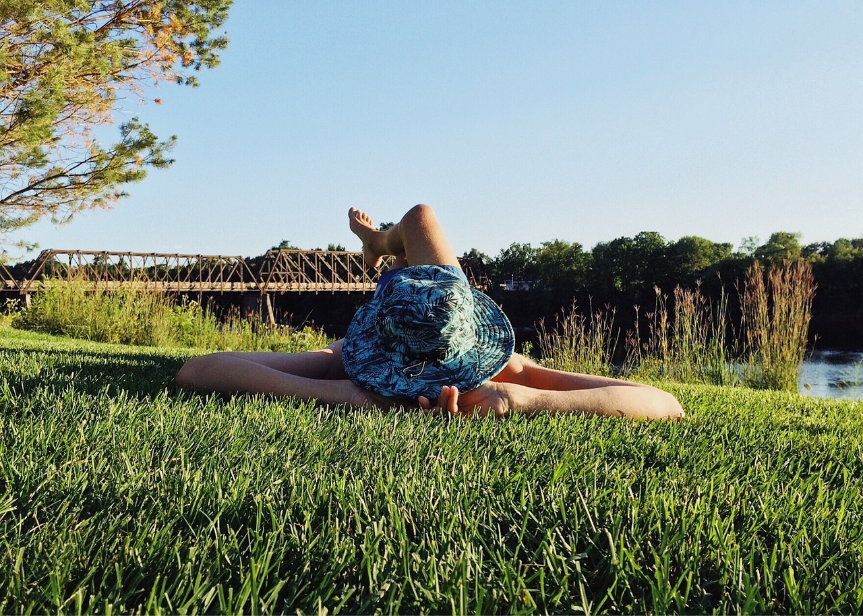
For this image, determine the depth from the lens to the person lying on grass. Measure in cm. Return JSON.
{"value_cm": 131}

